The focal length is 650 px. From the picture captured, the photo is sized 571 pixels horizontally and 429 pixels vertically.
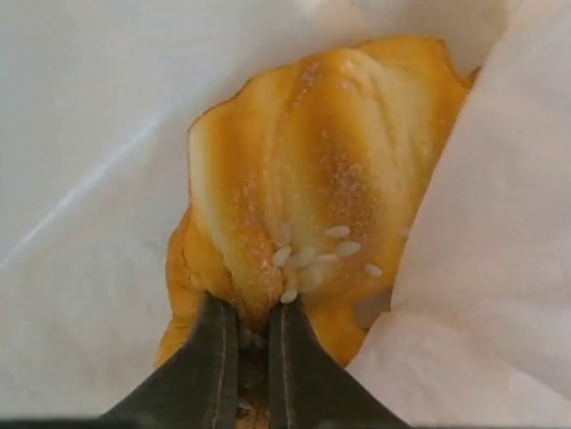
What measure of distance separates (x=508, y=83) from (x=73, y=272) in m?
0.131

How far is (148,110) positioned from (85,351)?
80 millimetres

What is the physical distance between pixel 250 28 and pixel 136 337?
9.9 cm

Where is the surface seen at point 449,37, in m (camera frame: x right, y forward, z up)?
(0.043, 0.174, 0.047)

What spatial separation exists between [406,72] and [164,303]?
0.103m

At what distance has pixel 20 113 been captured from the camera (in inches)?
6.94

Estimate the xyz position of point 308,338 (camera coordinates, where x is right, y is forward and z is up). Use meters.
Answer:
(0.004, 0.111, -0.021)

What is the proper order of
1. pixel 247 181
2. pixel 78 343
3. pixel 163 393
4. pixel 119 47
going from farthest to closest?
pixel 78 343 > pixel 119 47 > pixel 247 181 > pixel 163 393

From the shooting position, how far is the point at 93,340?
200mm

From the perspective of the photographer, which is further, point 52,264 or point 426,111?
point 52,264

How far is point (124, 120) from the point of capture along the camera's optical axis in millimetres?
179

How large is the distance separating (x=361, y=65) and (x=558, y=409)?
3.47 inches

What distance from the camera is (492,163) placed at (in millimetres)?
140

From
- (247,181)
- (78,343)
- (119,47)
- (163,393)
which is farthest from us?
(78,343)

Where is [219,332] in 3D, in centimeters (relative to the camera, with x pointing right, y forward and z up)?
(-1.2, 11.3, -2.0)

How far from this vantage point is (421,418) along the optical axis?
0.468ft

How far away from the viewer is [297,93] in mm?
130

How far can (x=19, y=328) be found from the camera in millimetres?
198

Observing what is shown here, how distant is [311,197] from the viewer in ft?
0.423

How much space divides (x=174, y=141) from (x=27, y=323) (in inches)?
2.93

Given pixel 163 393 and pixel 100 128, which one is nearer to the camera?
pixel 163 393

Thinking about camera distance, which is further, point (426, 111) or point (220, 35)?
point (220, 35)

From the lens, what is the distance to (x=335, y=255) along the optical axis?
13.2 centimetres
